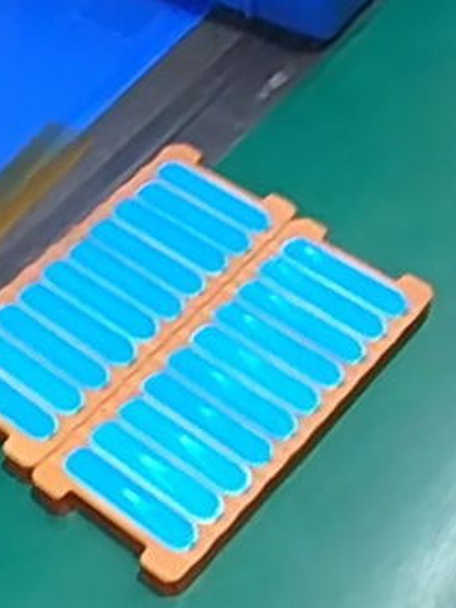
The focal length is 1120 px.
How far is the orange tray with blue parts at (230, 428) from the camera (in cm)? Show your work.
Endpoints: (415, 277), (144, 578)
Real size ≈ 16.7 cm
Apparent size = sqrt((415 - 144)^2 + (578 - 277)^2) = 405 px
Distance from the camera = focal length * real size / apparent size = 1120 * 16.7 / 405 = 46.2 cm
